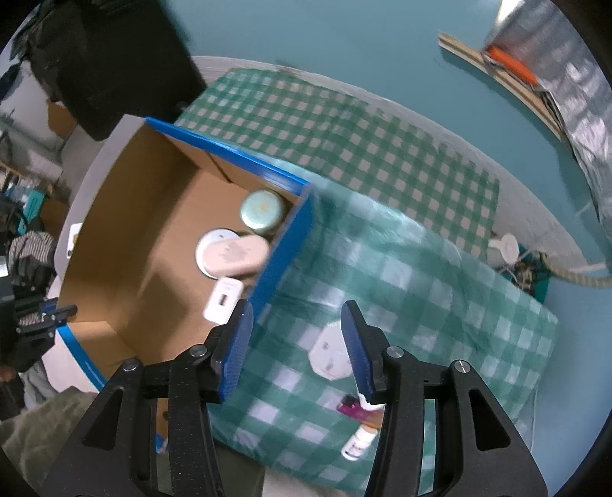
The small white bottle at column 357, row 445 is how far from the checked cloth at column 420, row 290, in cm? Just about 20.8 cm.
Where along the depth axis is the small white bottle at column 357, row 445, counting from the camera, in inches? Maybe 7.9 in.
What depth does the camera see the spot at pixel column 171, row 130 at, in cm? Around 20.5 cm.
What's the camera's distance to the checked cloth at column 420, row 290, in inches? About 10.0 in from the camera.
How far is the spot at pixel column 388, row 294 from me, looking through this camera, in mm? The spot at pixel column 388, row 294 sits about 258 mm away.
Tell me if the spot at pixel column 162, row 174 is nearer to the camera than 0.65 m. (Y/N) Y
